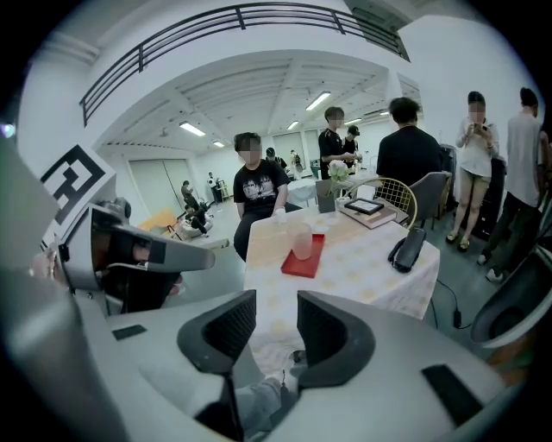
What's the depth to the spot at pixel (172, 122)?
Answer:
~189.4 centimetres
Which one is closer to the lens, the spot at pixel (284, 185) or the spot at pixel (336, 217), in this image?
Answer:
the spot at pixel (336, 217)
Estimate the distance from the camera to the spot at pixel (285, 182).
Answer:
~110.1 centimetres
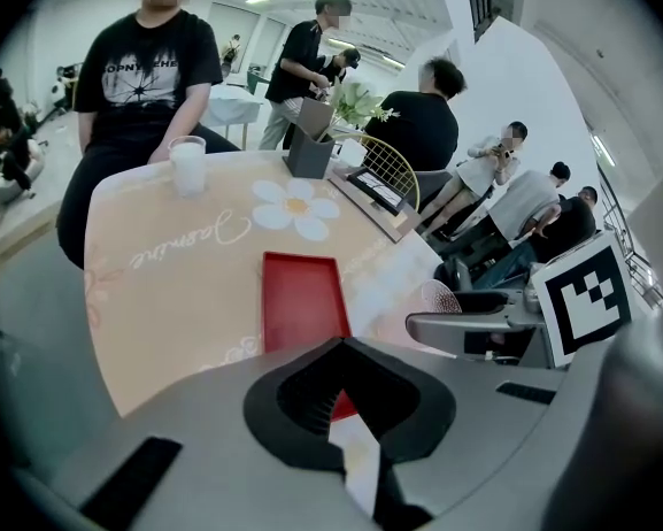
What's the depth to the spot at pixel (315, 216)?
Answer:
~31.1 centimetres
Which one is closer to the lens, the spot at pixel (349, 258) or the spot at pixel (488, 149), in this image?
Answer:
the spot at pixel (349, 258)
Estimate the distance from the camera to the spot at pixel (246, 186).
Answer:
~28.1 centimetres
